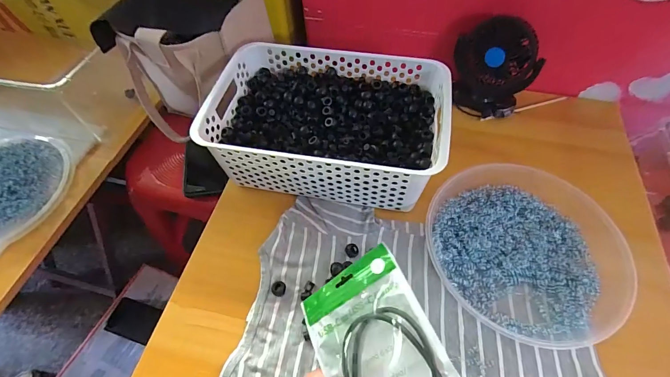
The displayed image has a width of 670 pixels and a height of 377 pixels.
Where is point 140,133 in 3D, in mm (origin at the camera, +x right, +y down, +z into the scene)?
(-383, -108, 656)

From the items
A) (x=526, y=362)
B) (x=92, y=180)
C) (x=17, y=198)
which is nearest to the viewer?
(x=526, y=362)

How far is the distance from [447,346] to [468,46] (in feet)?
1.406

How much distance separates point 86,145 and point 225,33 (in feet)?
1.132

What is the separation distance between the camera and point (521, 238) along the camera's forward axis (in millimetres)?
422

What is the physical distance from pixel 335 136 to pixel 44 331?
41.05 inches

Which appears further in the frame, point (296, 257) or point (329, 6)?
point (329, 6)

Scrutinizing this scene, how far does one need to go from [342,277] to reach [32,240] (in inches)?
19.23

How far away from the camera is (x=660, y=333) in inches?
14.96

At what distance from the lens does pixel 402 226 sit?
0.449 metres

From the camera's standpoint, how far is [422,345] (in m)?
0.280

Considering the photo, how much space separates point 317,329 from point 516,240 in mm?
272

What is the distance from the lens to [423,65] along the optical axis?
47.7 centimetres

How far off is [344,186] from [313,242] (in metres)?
0.086

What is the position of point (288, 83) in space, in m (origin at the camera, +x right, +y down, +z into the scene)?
(-0.070, -0.157, 0.499)

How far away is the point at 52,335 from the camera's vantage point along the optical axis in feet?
3.027

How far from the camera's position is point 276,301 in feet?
1.320

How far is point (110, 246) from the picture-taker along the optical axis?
0.861m

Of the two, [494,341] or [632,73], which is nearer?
[494,341]

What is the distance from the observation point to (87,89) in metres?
0.658

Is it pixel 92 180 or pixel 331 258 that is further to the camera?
pixel 92 180

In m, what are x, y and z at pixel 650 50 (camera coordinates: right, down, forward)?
(0.481, -0.210, 0.507)

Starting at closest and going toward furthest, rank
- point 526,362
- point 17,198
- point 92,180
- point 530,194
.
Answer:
point 526,362 → point 530,194 → point 17,198 → point 92,180
